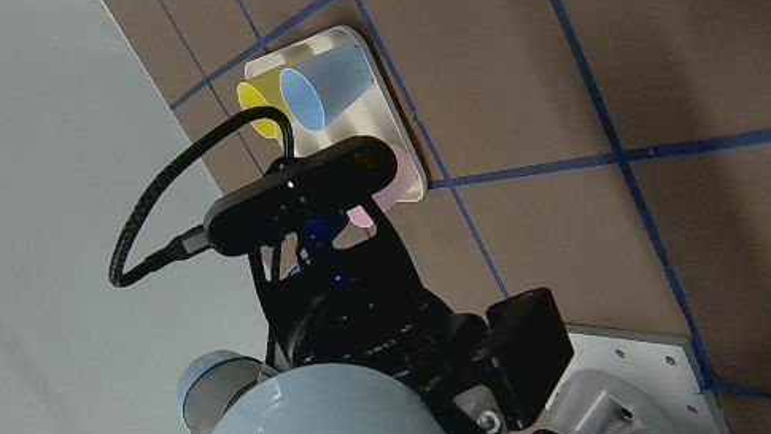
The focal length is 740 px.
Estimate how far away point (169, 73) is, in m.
1.311
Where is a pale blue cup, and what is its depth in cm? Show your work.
Location: (323, 85)
Endpoints: (313, 56), (341, 111)
Apparent span = √((341 − 313)² + (111 − 56)²) = 62 px
Actual span ≈ 6.6 cm
Depth = focal length × actual span / apparent span = 740 × 6.6 / 62 = 78.8 cm
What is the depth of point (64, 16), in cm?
193.2
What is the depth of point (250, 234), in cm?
31.3
